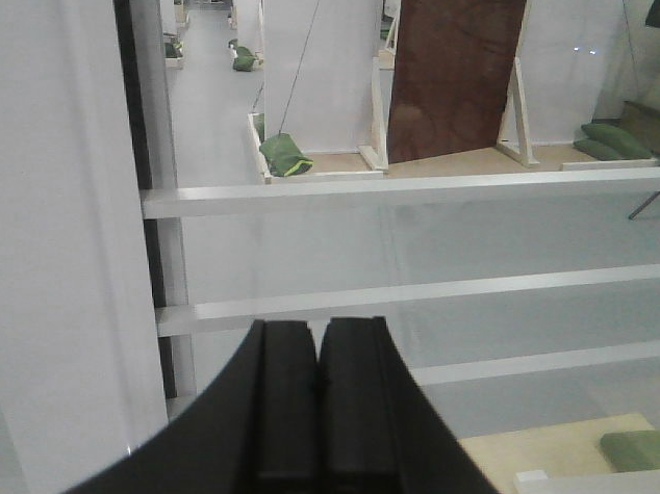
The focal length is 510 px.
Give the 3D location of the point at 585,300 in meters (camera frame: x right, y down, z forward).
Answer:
(0.162, 0.033, 0.334)

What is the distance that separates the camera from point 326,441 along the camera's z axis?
0.080 metres

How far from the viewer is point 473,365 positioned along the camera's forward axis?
0.344 meters

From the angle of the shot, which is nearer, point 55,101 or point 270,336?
point 270,336

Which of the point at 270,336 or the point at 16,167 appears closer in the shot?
the point at 270,336

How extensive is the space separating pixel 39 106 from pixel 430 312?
23.6 cm

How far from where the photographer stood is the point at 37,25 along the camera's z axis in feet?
0.715

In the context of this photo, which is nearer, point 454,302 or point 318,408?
point 318,408

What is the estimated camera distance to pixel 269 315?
0.304m

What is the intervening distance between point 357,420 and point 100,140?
0.696ft

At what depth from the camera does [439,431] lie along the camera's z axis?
3.21 inches

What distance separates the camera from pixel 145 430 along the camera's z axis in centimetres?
29.0

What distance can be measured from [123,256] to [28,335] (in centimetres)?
6.3

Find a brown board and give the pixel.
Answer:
[456, 81]

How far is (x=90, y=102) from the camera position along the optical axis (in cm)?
23.6

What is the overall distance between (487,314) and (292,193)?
0.463 ft

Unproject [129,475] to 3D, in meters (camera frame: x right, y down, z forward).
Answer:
(-0.026, 0.029, 0.067)

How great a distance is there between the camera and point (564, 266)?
317 mm
